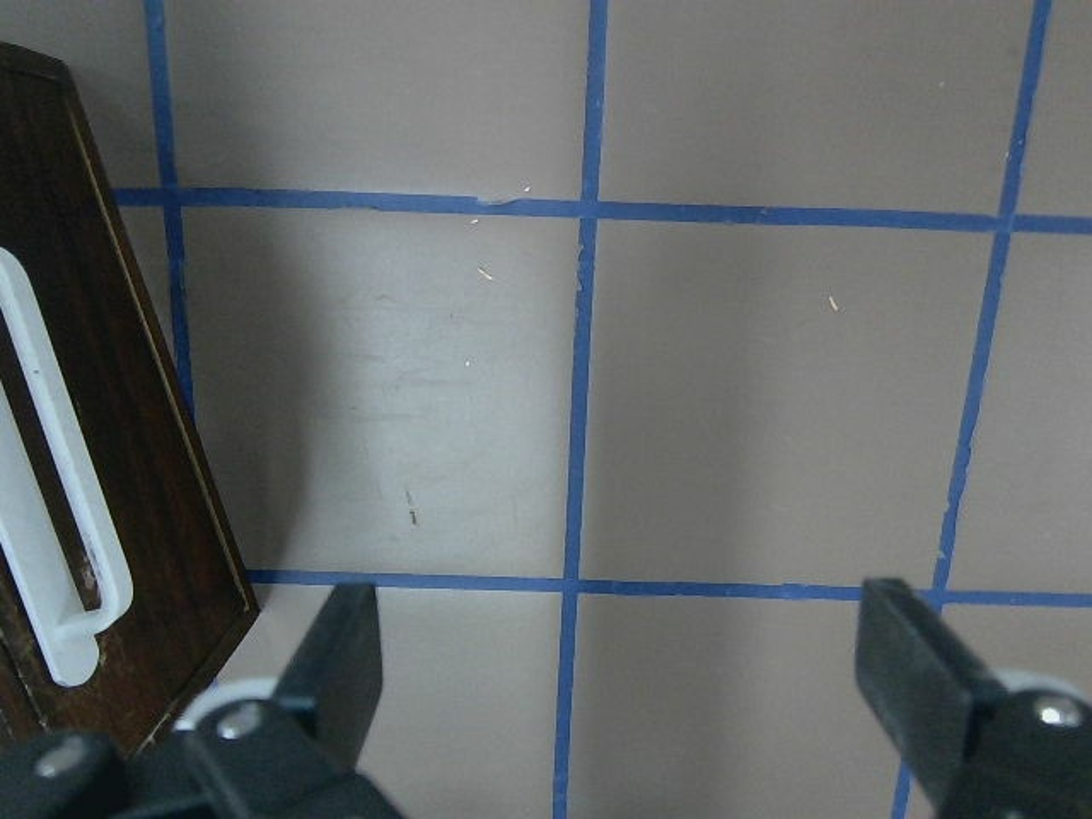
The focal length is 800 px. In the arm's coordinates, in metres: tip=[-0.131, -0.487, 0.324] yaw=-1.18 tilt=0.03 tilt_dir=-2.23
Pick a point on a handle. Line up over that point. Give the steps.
Handle: pixel (65, 630)
Spot straight below the gripper: (582, 344)
Gap right in the image ≈ -0.216 m
Gap up in the image ≈ -0.087 m
Image right, in the arm's axes = (cos(yaw), sin(yaw)) = (cos(-1.18), sin(-1.18)) = (0.381, -0.925)
Image up, in the arm's axes = (-sin(yaw), cos(yaw)) = (0.925, 0.381)
Move = gap right × image right + gap up × image up = -0.216 × (0.381, -0.925) + (-0.087) × (0.925, 0.381) = (-0.163, 0.167) m
New position = tip + move = (-0.131, -0.487) + (-0.163, 0.167) = (-0.294, -0.320) m
Distance to move = √((-0.163)² + 0.167²) = 0.233 m
Lined up to begin with (within 0.02 m)? 0.233 ≥ 0.02, so no
